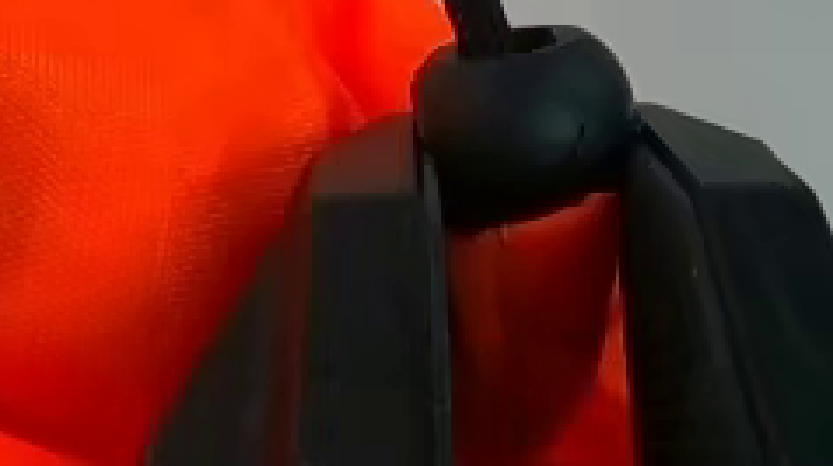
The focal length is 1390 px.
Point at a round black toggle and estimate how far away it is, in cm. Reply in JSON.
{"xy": [530, 124], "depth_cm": 8.8}
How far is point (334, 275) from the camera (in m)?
0.074
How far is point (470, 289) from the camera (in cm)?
9.1
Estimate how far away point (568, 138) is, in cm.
8.8
